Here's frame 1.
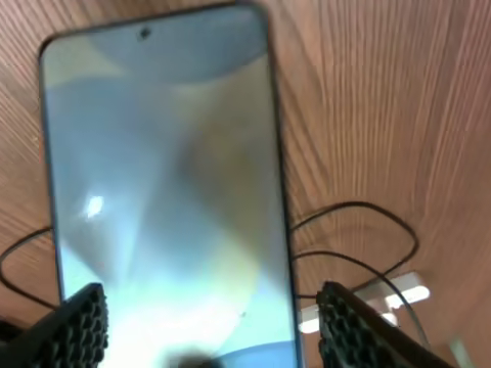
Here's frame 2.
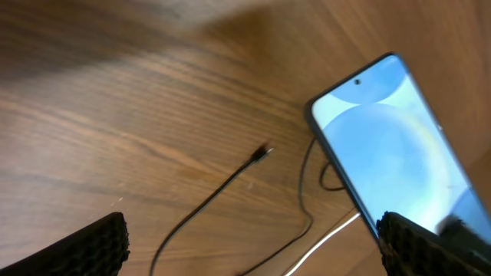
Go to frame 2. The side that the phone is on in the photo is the right.
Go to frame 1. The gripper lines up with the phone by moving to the left.
